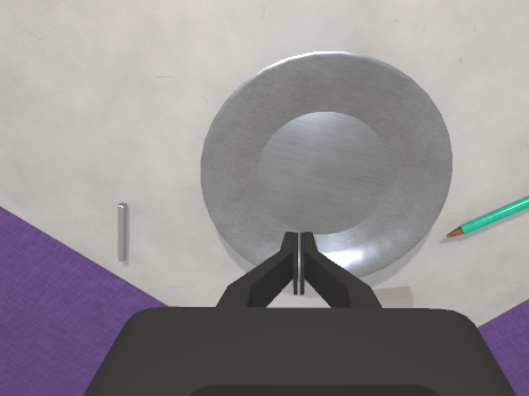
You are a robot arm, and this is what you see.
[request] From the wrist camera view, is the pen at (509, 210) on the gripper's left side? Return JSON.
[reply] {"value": false}
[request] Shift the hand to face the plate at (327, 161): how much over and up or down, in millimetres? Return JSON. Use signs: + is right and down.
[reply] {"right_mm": 21, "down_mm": -8}
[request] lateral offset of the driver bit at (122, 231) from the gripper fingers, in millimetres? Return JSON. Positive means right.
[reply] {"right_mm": -150}
